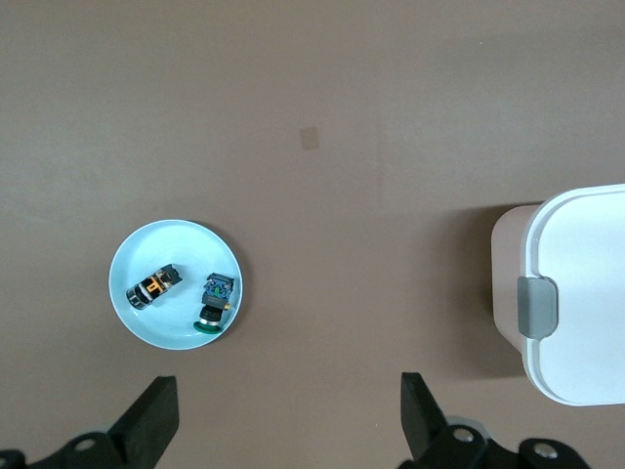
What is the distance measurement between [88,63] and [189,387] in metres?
0.478

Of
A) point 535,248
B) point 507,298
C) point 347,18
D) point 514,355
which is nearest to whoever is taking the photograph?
point 535,248

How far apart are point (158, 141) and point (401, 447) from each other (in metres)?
0.573

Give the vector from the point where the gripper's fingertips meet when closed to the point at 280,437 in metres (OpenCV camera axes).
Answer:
(-0.042, 0.238, 0.405)

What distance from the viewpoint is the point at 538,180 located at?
0.528m

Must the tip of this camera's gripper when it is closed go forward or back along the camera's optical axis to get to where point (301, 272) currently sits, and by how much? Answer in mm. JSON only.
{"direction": "forward", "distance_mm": 378}

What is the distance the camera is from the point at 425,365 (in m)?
0.558

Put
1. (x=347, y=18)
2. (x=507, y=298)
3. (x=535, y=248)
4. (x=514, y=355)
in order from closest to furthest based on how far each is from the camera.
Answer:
(x=535, y=248) < (x=507, y=298) < (x=347, y=18) < (x=514, y=355)

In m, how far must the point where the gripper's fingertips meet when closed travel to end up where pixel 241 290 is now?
0.373

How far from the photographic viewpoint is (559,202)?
38.2 centimetres

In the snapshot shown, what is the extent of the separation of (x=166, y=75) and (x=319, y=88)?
210 mm

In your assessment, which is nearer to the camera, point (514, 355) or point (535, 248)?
point (535, 248)

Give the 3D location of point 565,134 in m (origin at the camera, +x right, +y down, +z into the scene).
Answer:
(0.348, -0.145, 0.522)

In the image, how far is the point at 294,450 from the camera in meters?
0.572

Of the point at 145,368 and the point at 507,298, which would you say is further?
the point at 145,368

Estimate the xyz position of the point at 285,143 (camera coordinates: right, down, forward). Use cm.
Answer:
(-4.1, -13.2, 52.3)

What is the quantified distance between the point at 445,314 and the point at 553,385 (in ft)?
0.554

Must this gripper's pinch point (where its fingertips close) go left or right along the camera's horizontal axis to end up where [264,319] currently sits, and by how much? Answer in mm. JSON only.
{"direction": "left", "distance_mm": 64}

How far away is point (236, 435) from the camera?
0.569 m

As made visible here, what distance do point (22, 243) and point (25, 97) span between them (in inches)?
8.03

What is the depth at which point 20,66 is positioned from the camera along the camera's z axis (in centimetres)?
51.2

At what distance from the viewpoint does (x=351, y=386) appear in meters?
0.561

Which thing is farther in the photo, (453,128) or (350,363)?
(350,363)

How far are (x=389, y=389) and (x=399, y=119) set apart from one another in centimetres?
39.0

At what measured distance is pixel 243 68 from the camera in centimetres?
51.2

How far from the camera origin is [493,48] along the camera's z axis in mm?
510

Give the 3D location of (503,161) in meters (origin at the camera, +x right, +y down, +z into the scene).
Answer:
(0.262, -0.108, 0.526)
